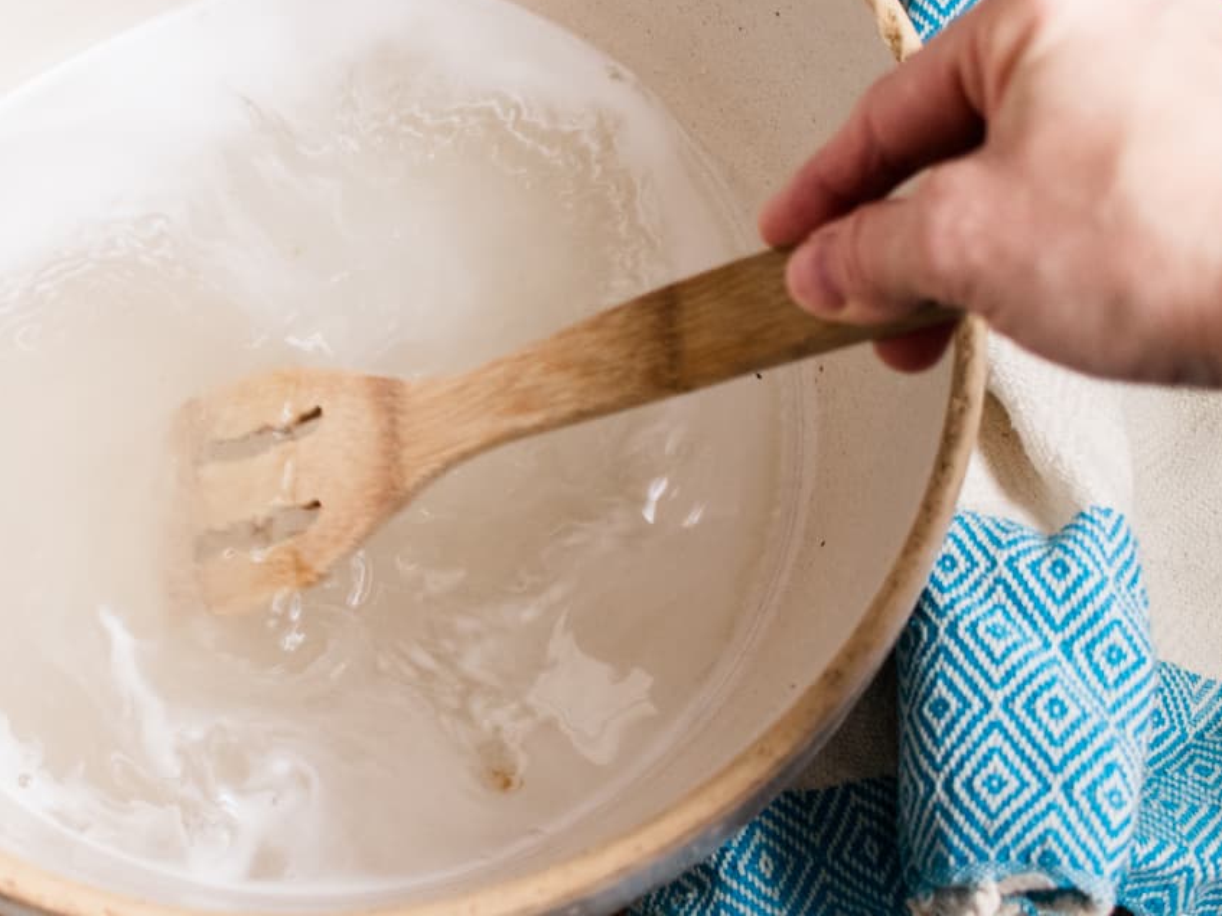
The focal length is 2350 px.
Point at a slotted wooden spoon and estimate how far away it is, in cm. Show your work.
Position in the image: (466, 419)
Edges: (196, 507), (950, 309)
Size in the image = √((950 − 196)² + (507 − 309)²) = 780 px
True size ≈ 22.0 cm
Distance = focal length × true size / size in the image = 2350 × 22.0 / 780 = 66.3 cm
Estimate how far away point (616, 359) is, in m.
0.61
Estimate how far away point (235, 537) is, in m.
0.70
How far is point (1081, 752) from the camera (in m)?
0.65
